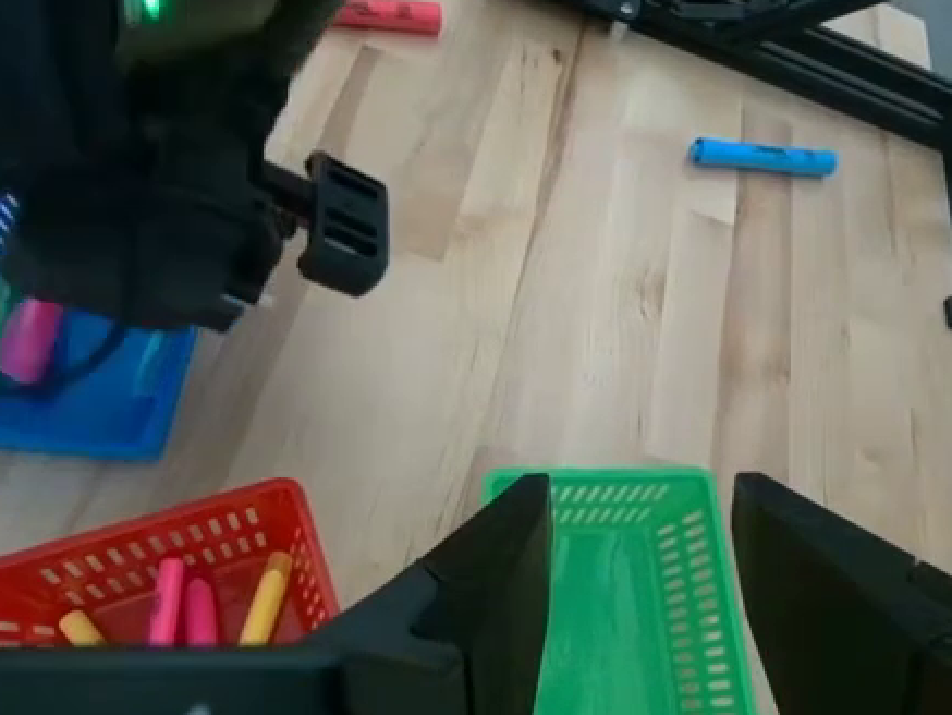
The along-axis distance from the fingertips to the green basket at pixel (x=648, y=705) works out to 171 mm.
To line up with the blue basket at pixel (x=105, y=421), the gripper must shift left.
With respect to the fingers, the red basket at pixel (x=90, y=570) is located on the left.
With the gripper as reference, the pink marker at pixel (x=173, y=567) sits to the left.
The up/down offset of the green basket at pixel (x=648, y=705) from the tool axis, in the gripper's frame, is 205 mm down.
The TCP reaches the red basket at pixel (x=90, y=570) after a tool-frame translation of 200 mm left, 102 mm down and 131 mm forward.
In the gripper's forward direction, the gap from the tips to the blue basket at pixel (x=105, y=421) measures 200 mm.
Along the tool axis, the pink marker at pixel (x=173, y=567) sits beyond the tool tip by 144 mm.
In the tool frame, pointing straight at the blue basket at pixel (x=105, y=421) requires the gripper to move down.
